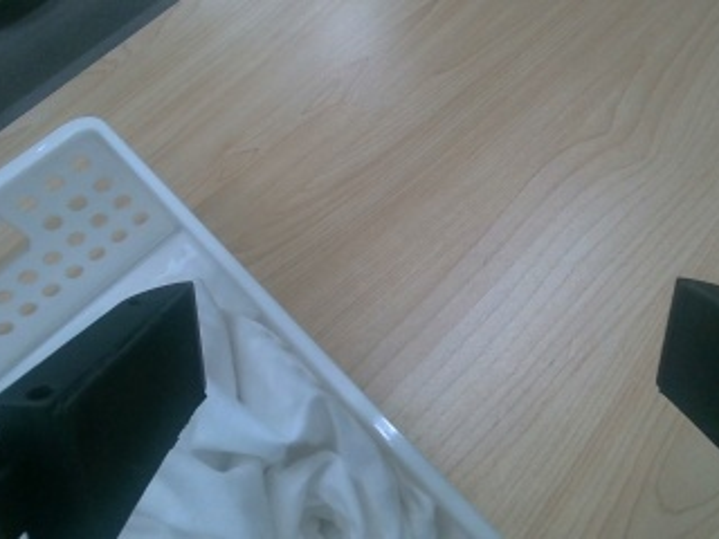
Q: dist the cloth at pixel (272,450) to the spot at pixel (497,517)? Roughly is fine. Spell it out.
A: Ten centimetres.
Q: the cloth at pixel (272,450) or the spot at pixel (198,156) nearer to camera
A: The cloth at pixel (272,450).
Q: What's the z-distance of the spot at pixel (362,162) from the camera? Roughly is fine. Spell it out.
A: Twenty-nine centimetres.
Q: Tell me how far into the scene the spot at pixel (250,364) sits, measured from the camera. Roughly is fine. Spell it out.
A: Twenty-five centimetres.
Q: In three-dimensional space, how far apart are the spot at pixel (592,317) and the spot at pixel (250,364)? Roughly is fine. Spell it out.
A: Seventeen centimetres.
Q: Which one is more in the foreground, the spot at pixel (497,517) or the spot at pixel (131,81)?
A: The spot at pixel (497,517).
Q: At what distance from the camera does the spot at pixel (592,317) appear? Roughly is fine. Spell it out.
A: Twenty-two centimetres.
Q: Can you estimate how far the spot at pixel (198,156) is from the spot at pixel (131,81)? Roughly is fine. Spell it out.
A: Eleven centimetres.
